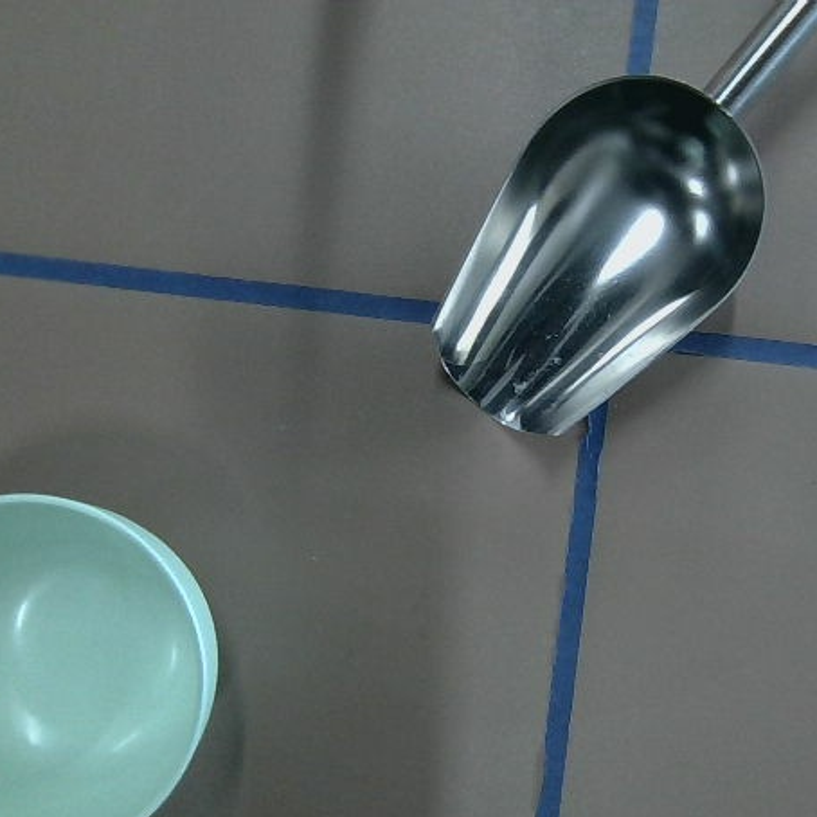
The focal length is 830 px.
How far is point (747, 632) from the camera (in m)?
0.35
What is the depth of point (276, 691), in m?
0.36
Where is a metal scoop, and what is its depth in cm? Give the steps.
Position in the image: (605, 254)
Edge pixels: (531, 137), (750, 257)
Size in the image = √((750 - 531)² + (257 - 137)²) = 250 px
Physical size ≈ 9.6 cm
Depth = focal length · physical size / size in the image = 830 · 9.6 / 250 = 31.9 cm
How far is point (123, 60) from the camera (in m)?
0.36
